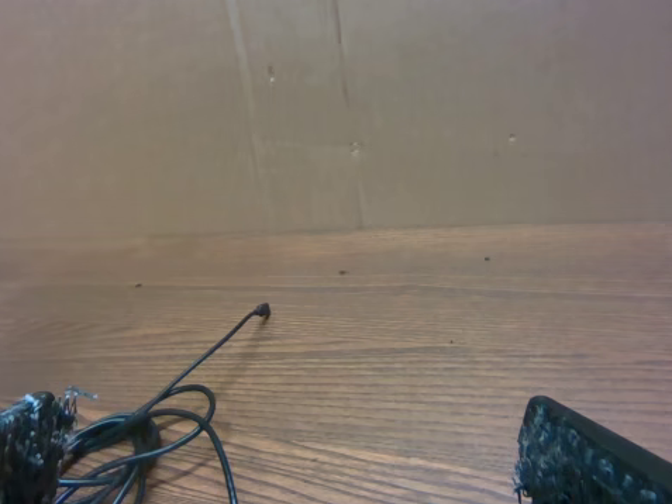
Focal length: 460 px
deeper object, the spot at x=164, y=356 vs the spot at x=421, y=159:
The spot at x=421, y=159.
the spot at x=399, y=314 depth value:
454 millimeters.
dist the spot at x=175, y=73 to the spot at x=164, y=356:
409 millimeters.
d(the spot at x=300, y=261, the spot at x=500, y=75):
322 millimeters.
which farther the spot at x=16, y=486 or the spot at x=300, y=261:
The spot at x=300, y=261.
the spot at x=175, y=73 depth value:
630 millimeters.
